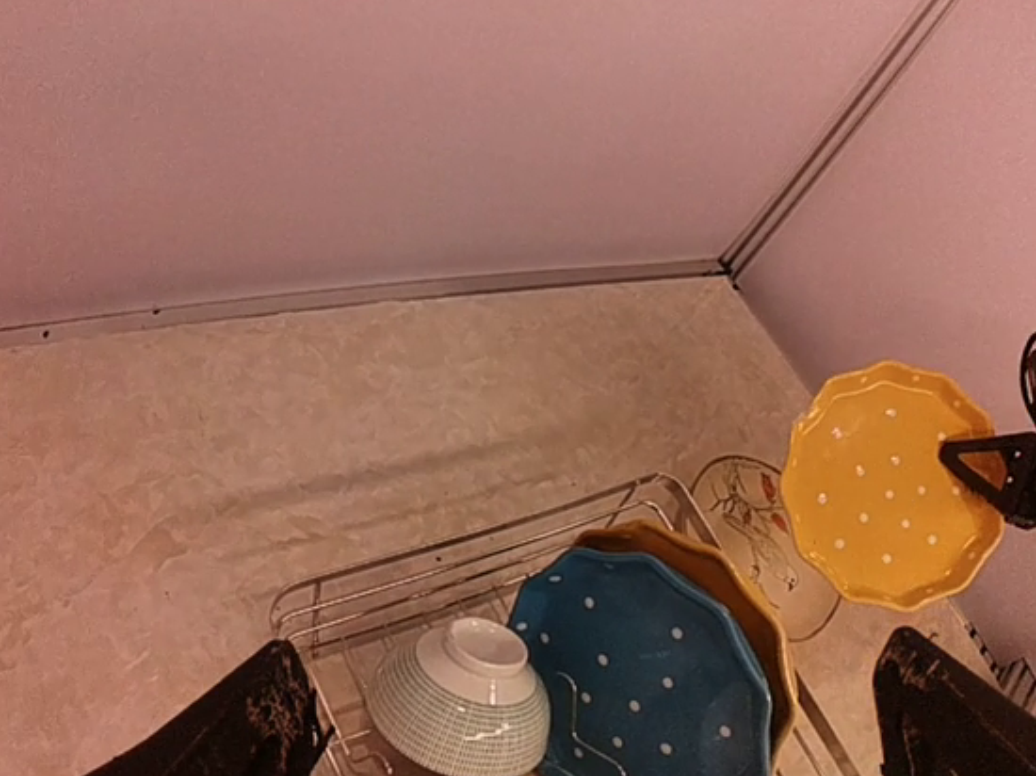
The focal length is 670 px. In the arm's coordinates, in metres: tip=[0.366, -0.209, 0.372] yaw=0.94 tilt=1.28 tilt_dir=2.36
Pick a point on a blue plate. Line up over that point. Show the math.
Blue plate: pixel (662, 707)
Going straight down, the gripper lands: below the image
Error right in the image ≈ 0.164 m
Error up in the image ≈ 0.068 m
Image right, in the arm's axes = (cos(yaw), sin(yaw)) = (cos(0.94), sin(0.94)) = (0.590, 0.808)
Image up, in the arm's axes = (-sin(yaw), cos(yaw)) = (-0.808, 0.590)
Move = error right × image right + error up × image up = 0.164 × (0.590, 0.808) + 0.068 × (-0.808, 0.590) = (0.042, 0.173) m
Target = tip + move = (0.366, -0.209) + (0.042, 0.173) = (0.408, -0.036) m
Length of the move = √(0.042² + 0.173²) = 0.178 m
Already lined up (within 0.02 m)? 0.178 ≥ 0.02, so no
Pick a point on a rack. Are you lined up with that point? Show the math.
Rack: pixel (411, 603)
Going straight down, the gripper lands: below the image
Error right in the image ≈ 0.039 m
Error up in the image ≈ 0.159 m
Image right, in the arm's axes = (cos(yaw), sin(yaw)) = (cos(0.94), sin(0.94)) = (0.590, 0.808)
Image up, in the arm's axes = (-sin(yaw), cos(yaw)) = (-0.808, 0.590)
Move = error right × image right + error up × image up = 0.039 × (0.590, 0.808) + 0.159 × (-0.808, 0.590) = (-0.105, 0.125) m
Target = tip + move = (0.366, -0.209) + (-0.105, 0.125) = (0.261, -0.084) m
Length of the move = √((-0.105)² + 0.125²) = 0.163 m
Lined up (within 0.02 m)? 0.163 ≥ 0.02, so no
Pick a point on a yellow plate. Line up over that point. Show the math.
Yellow plate: pixel (895, 532)
Going straight down, the gripper lands: below the image
Error right in the image ≈ 0.353 m
Error up in the image ≈ 0.193 m
Image right, in the arm's axes = (cos(yaw), sin(yaw)) = (cos(0.94), sin(0.94)) = (0.590, 0.808)
Image up, in the arm's axes = (-sin(yaw), cos(yaw)) = (-0.808, 0.590)
Move = error right × image right + error up × image up = 0.353 × (0.590, 0.808) + 0.193 × (-0.808, 0.590) = (0.052, 0.399) m
Target = tip + move = (0.366, -0.209) + (0.052, 0.399) = (0.418, 0.190) m
Length of the move = √(0.052² + 0.399²) = 0.402 m
Already lined up (within 0.02 m)? 0.402 ≥ 0.02, so no
